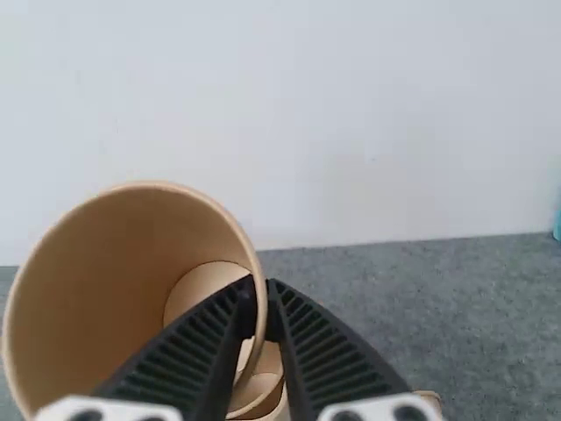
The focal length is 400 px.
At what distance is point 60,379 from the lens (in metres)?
0.13

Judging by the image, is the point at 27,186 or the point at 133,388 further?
the point at 27,186

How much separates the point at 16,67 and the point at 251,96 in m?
0.26

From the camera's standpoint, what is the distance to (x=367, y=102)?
45.4 cm

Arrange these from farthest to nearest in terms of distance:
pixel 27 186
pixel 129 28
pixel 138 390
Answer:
1. pixel 27 186
2. pixel 129 28
3. pixel 138 390

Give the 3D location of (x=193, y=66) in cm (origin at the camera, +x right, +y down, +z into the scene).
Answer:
(-9.2, -15.4, 43.5)

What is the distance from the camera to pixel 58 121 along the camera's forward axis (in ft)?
1.57

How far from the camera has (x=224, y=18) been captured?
399 millimetres

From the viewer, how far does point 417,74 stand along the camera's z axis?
0.43 meters

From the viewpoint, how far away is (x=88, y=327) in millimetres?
152

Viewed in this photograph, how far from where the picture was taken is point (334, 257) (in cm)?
48.3

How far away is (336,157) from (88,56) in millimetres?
302

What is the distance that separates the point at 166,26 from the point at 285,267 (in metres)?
0.30

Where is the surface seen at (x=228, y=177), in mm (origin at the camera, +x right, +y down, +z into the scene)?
(-63, -38, 512)

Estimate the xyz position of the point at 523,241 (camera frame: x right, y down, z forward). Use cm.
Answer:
(28.3, 3.9, 45.9)

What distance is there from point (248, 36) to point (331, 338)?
0.38 m

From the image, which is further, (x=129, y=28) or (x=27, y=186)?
(x=27, y=186)

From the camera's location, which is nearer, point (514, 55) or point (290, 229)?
point (514, 55)

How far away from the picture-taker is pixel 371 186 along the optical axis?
0.50m

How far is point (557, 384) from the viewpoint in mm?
341

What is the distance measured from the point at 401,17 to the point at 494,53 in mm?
106

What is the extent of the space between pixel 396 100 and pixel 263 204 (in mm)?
207

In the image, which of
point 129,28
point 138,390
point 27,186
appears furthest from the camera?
point 27,186
